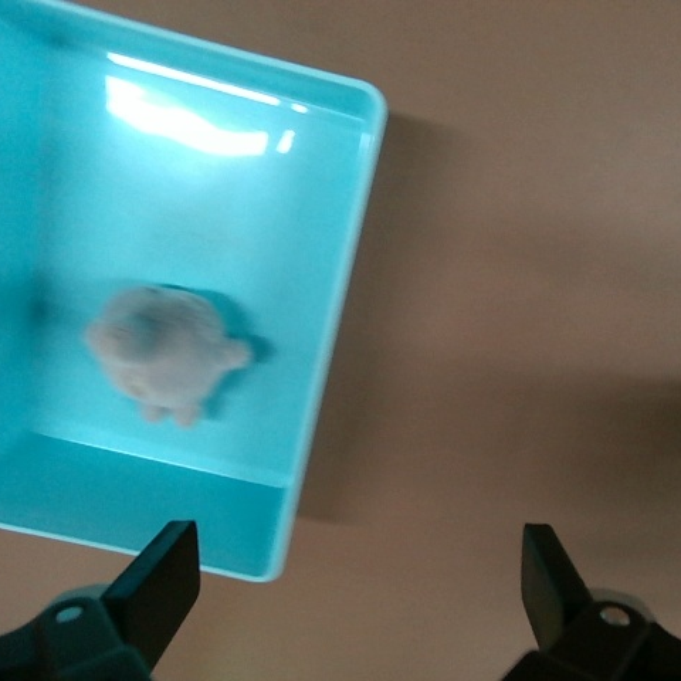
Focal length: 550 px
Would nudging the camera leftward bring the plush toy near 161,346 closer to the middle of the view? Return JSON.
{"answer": "yes"}

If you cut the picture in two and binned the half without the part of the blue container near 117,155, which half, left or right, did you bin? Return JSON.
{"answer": "right"}

